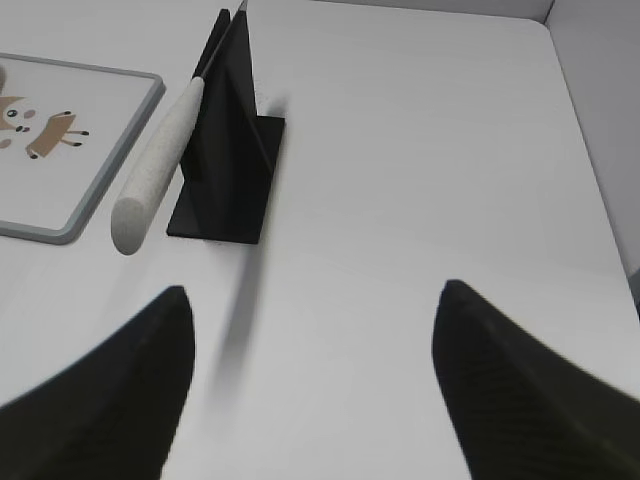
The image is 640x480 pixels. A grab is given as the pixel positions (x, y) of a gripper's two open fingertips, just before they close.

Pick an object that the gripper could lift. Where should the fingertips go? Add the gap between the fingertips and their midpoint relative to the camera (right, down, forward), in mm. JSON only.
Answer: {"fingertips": [[138, 139], [234, 144]], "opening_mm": 62, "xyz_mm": [-89, -52, 322]}

